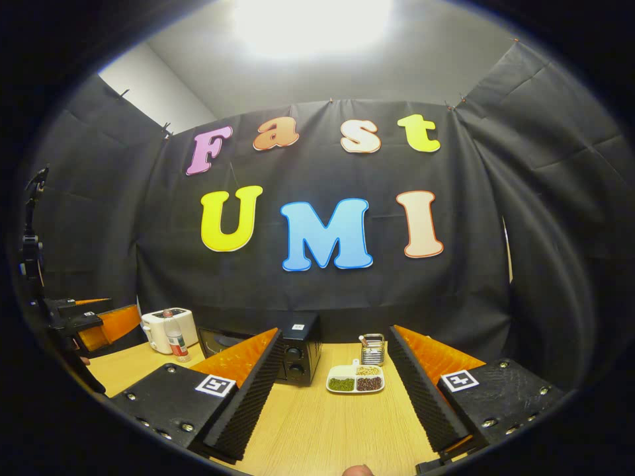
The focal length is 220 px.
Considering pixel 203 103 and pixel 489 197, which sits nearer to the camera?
pixel 489 197

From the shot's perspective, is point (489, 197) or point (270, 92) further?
point (270, 92)

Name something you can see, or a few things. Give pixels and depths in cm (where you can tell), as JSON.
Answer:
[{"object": "oven", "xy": [298, 354], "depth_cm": 43.3}, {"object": "wire holder", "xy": [374, 349]}]

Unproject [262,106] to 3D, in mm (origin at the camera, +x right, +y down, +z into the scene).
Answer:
(-640, -1645, 1851)

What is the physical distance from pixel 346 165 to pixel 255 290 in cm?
68.0

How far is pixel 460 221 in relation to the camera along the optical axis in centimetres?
71.7

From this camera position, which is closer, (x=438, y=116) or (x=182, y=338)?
(x=182, y=338)

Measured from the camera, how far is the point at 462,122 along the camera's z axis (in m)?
0.78

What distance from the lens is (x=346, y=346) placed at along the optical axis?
689mm

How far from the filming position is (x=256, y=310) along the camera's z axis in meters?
0.78

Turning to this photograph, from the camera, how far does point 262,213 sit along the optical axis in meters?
0.84

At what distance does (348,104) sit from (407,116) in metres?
0.32

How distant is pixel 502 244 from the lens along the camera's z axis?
64.0 centimetres

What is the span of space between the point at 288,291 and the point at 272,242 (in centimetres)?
22.2

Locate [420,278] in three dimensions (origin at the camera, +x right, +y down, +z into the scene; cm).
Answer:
(38.0, 17.1, 70.7)

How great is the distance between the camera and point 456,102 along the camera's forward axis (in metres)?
0.82

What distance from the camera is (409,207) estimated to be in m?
0.76

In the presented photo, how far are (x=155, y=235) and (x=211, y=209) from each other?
0.42 meters
